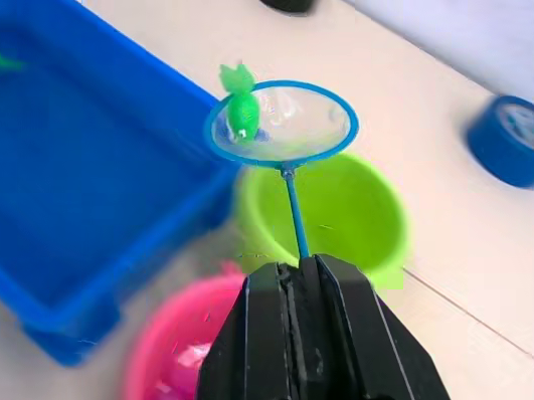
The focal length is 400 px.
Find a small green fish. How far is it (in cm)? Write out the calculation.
Location: (248, 115)
Edges: (227, 104), (257, 99)
Span in the image = √((257 - 227)² + (104 - 99)²) = 30 px
True span ≈ 1.5 cm
Depth = focal length × true span / span in the image = 400 × 1.5 / 30 = 20.0 cm
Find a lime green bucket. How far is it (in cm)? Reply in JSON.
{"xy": [353, 216], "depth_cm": 30.5}
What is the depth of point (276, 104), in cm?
20.2
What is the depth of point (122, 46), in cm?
32.3
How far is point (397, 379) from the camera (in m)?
0.058
